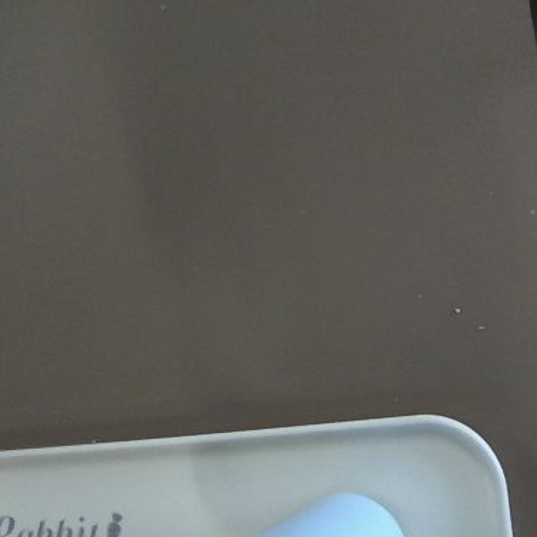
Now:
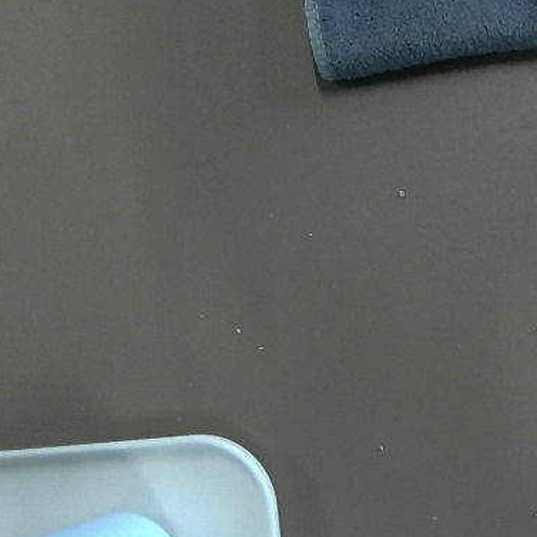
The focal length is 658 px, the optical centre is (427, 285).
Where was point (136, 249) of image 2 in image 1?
[349, 230]
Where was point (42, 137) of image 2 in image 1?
[248, 117]
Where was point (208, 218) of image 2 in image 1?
[425, 197]
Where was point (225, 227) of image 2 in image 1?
[443, 205]
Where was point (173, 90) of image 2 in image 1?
[385, 67]
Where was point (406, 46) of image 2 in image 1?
out of view
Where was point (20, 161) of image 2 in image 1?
[226, 142]
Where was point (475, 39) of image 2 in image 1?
out of view
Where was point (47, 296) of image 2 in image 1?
[258, 278]
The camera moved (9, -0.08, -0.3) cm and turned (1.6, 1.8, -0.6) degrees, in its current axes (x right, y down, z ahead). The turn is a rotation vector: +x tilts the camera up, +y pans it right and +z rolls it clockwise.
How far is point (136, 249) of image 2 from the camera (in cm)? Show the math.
Match in image 1: (349, 230)
Lens distortion: small
Corrected for the turn = (349, 230) rotated by (-1.6, -1.8, 0.6) degrees = (329, 247)
Parallax in x = 329 - 136 = 193 px
Pixels from centre = 329 - 427 = -98 px
Depth = (focal length × move right - pixels from centre × move ahead) / parallax = (658 × 9 - (-98) × (-0.3)) / 193 = (5922 - 29.4) / 193 = 5892.6 / 193 = 30.5 cm
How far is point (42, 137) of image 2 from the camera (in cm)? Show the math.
Match in image 1: (248, 117)
Lens distortion: small
Corrected for the turn = (248, 117) rotated by (-1.6, -1.8, 0.6) degrees = (229, 133)
Parallax in x = 229 - 42 = 187 px
Pixels from centre = 229 - 427 = -198 px
Depth = (focal length × move right - pixels from centre × move ahead) / parallax = (658 × 9 - (-198) × (-0.3)) / 187 = (5922 - 59.4) / 187 = 5862.6 / 187 = 31.4 cm
